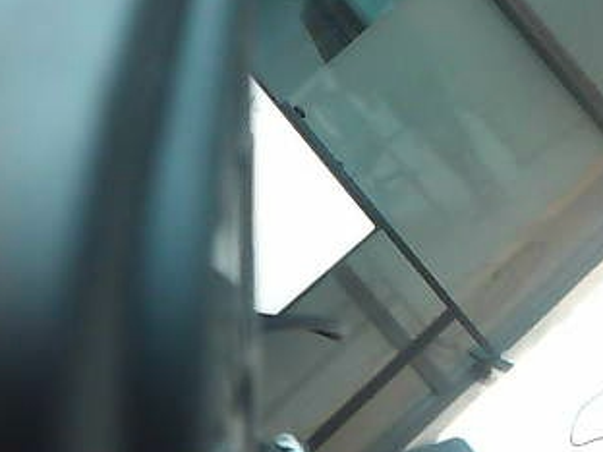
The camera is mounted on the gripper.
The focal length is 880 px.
How far back from the lens is the spot at pixel x=553, y=31, in m? -> about 2.85 metres
For the log: distance between the spot at pixel x=594, y=64 and the spot at pixel x=373, y=114, in m? -> about 0.74 metres
What is the distance between the camera and the spot at pixel x=499, y=16, in m? -> about 2.81 metres
From this vantage point, how far off is the spot at pixel x=373, y=114, in m? -> about 2.75 metres
What depth would a depth sensor at the camera report for the spot at pixel x=555, y=230, in m? -> about 2.80 metres
Quick one: depth of the spot at pixel x=594, y=64, in m? -> about 2.86 metres
